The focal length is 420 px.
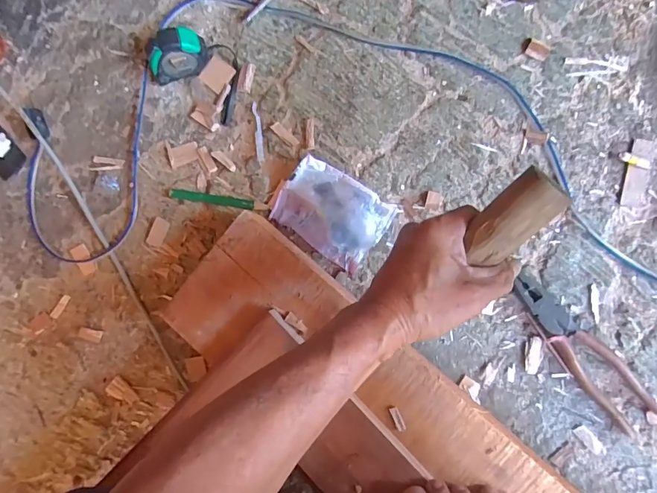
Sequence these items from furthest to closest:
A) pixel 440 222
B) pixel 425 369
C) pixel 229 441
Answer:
pixel 425 369 → pixel 440 222 → pixel 229 441

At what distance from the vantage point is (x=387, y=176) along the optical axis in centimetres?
50.5

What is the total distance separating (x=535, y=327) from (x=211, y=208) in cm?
41.1

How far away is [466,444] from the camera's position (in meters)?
0.408

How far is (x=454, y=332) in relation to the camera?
0.485 meters

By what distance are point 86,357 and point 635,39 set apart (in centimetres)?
76.5

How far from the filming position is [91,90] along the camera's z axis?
0.561m

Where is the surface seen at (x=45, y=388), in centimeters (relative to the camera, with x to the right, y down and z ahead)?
(-37.4, 18.8, 55.2)

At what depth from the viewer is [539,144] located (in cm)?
48.0

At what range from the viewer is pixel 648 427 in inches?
17.35

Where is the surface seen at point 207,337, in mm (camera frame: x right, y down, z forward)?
(-132, 100, 455)

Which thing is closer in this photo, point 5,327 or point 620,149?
point 620,149

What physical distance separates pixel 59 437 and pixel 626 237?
2.400 ft

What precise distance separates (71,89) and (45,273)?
0.253 meters

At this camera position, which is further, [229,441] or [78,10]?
[78,10]

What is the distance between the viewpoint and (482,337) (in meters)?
0.479

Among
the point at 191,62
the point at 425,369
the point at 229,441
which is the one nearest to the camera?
the point at 229,441

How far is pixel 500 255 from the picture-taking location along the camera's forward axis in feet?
1.003

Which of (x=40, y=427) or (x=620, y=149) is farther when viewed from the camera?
(x=40, y=427)

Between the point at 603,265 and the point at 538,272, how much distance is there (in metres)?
0.069

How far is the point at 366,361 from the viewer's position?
0.279 metres

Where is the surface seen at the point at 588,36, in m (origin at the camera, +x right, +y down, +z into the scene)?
(0.298, -0.240, 0.478)

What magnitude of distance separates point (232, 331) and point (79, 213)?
29.2 cm
